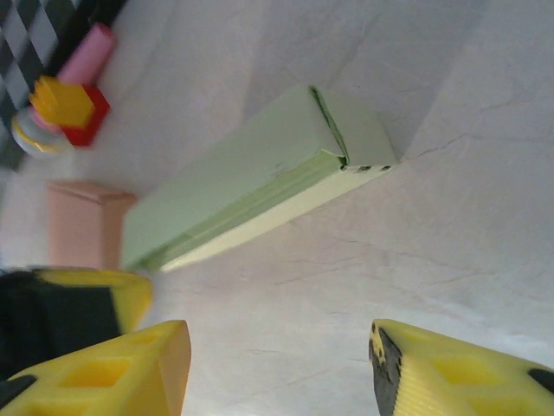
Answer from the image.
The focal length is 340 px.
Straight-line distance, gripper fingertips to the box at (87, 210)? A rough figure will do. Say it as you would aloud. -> three hundred nineteen millimetres
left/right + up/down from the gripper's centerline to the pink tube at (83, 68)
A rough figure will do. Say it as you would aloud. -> left: two hundred two millimetres, then up: forty-eight millimetres
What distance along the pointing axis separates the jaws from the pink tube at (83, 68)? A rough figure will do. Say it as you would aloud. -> three hundred thirteen millimetres
